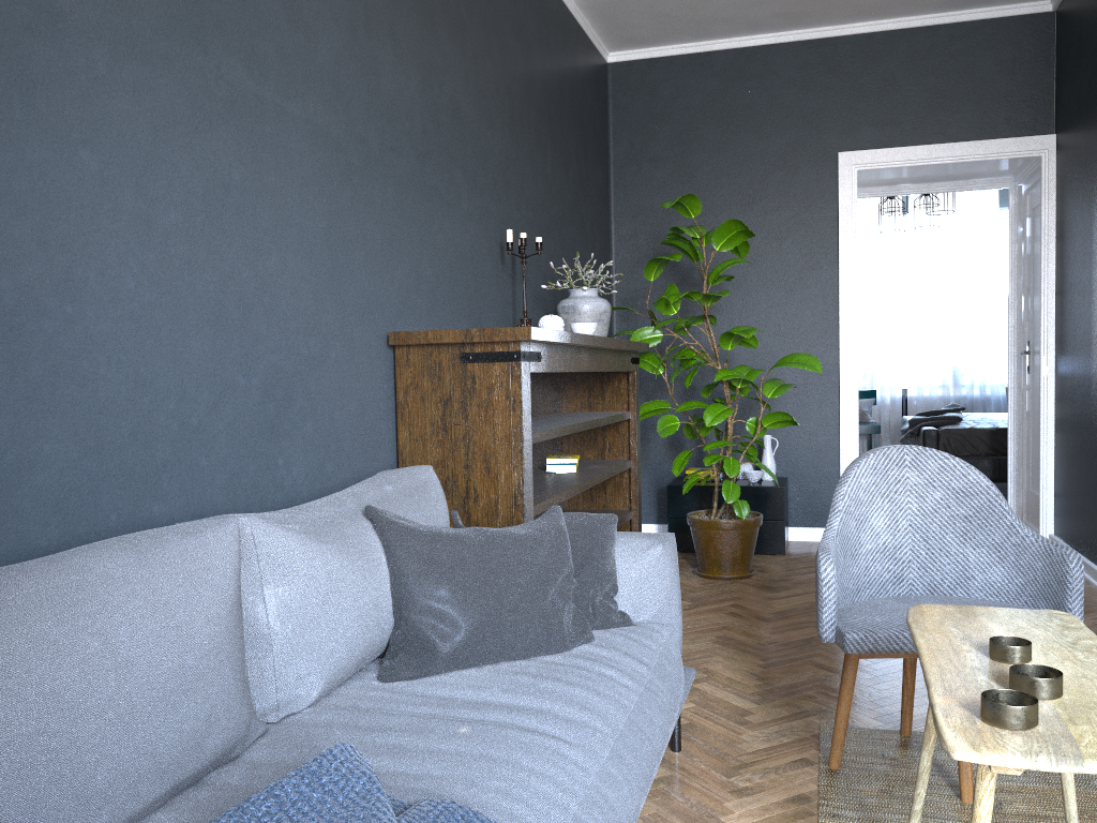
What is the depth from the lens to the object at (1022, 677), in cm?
141.3
